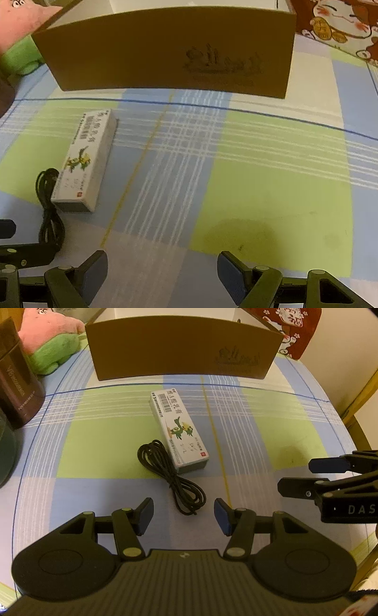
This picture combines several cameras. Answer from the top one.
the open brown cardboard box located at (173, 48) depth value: 28.9 centimetres
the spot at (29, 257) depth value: 14.7 centimetres
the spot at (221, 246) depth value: 20.5 centimetres
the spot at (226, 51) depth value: 27.8 centimetres
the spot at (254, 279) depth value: 9.2 centimetres
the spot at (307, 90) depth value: 32.3 centimetres
